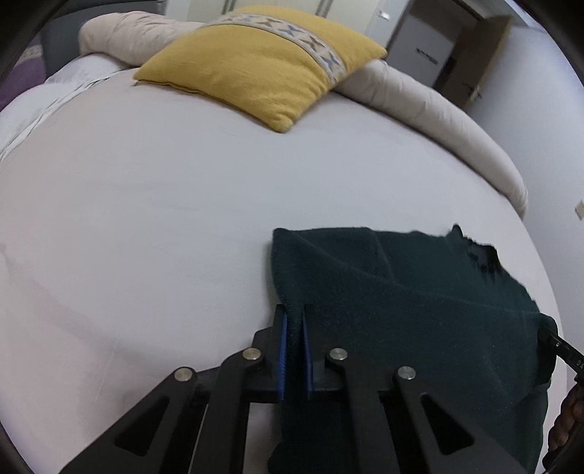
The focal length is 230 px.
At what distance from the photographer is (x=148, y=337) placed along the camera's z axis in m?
0.10

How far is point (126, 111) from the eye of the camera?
221mm

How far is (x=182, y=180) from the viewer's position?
6.59 inches

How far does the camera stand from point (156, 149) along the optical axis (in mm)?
183

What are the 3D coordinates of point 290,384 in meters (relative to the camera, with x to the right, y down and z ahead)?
(-0.001, 0.066, 0.098)

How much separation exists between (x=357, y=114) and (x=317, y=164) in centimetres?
28.7

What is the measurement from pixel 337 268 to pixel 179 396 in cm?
11.3

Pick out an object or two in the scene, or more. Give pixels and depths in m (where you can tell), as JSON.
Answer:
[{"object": "white bed sheet", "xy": [145, 218], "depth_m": 0.137}, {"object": "yellow cushion", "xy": [263, 73], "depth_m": 0.243}, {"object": "doorway", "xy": [456, 54]}]

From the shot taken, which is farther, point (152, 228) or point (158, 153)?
point (158, 153)

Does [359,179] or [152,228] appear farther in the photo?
[359,179]

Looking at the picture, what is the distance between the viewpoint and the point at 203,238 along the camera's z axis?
14.2cm

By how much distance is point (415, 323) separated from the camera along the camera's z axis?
13.1 cm

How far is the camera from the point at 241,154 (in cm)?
20.8

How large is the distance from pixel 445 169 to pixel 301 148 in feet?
1.20

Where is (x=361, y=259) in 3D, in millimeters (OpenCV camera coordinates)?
(49, 6, 153)

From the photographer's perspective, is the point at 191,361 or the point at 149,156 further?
the point at 149,156

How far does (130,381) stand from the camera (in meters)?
0.08

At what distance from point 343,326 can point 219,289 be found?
75 millimetres
